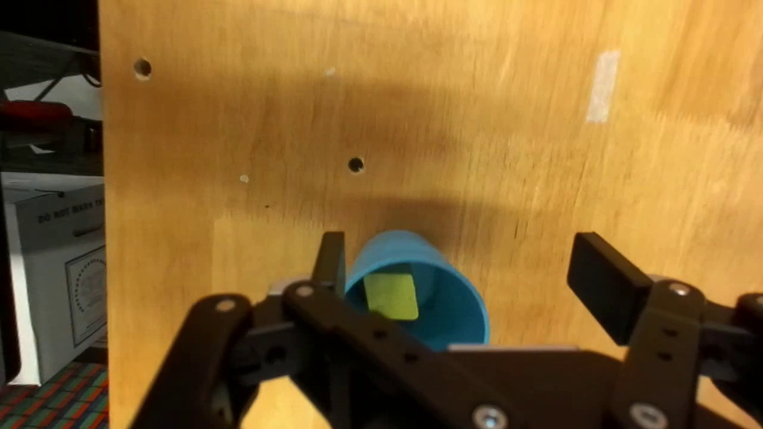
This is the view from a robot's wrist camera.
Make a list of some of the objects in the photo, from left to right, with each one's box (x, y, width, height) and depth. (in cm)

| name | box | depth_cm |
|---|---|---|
| white cardboard box | [2, 172, 104, 213] | 70.6 |
| yellow-green block | [364, 273, 54, 48] | 22.3 |

